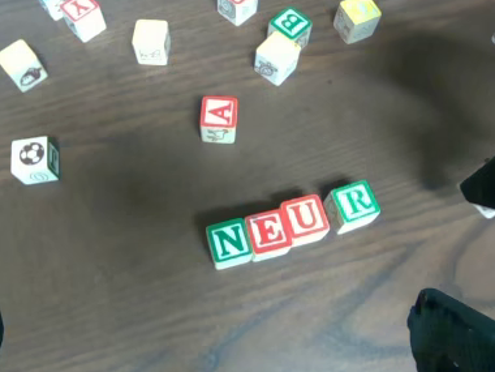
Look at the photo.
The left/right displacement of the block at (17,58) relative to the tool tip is 17.0 centimetres left.
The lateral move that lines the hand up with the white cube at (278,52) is 6.9 centimetres right.
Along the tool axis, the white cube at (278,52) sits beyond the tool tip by 31.2 centimetres.
